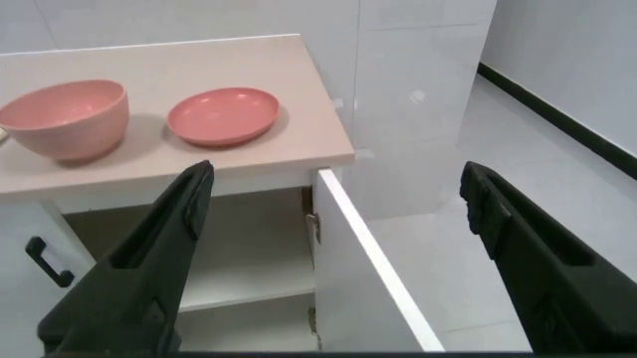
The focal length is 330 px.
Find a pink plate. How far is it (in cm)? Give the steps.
Location: (224, 115)
Edges: (168, 116), (276, 116)
Apparent size = 276 - 168 = 108 px
Physical size ≈ 15.9 cm
Depth = focal length * physical size / apparent size = 330 * 15.9 / 108 = 48.6 cm
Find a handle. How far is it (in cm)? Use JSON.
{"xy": [36, 245], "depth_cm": 46.5}
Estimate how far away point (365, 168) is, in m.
1.23
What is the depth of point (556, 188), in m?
1.31
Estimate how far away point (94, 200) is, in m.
0.44
